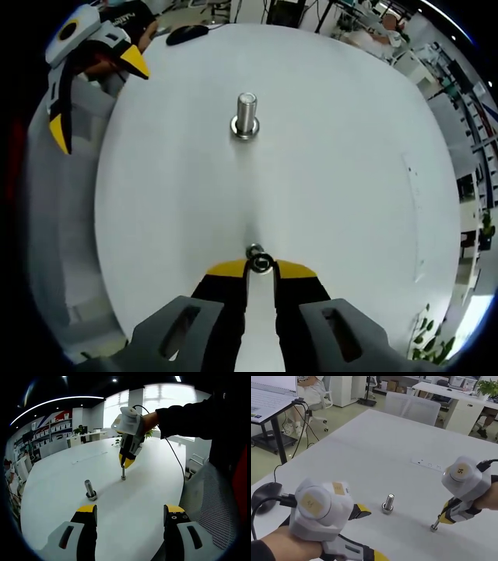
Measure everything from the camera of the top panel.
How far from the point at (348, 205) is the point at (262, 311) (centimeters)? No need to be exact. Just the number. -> 18
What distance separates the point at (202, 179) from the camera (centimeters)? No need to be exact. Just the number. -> 19
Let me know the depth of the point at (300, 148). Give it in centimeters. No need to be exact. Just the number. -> 21
